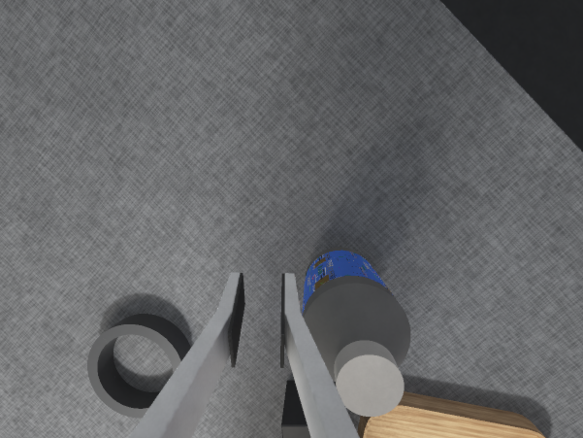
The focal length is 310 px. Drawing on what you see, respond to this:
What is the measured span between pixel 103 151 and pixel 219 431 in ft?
1.007

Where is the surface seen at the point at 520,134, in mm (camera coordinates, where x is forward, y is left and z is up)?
(266, -195, 72)

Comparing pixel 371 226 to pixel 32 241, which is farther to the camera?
pixel 32 241

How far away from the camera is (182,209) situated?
0.958 ft

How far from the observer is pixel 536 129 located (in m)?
0.264

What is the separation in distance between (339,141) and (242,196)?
0.335ft

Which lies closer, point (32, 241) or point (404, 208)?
point (404, 208)

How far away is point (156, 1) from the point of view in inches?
10.75

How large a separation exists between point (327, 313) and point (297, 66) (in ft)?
0.697

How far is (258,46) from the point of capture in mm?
272

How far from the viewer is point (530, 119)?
0.866 feet

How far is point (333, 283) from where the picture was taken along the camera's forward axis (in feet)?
0.619

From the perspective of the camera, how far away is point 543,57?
3.042 ft

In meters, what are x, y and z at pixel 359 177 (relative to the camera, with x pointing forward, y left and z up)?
(0.278, -0.061, 0.038)

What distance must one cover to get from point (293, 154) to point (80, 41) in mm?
222

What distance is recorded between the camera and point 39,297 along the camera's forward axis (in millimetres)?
312
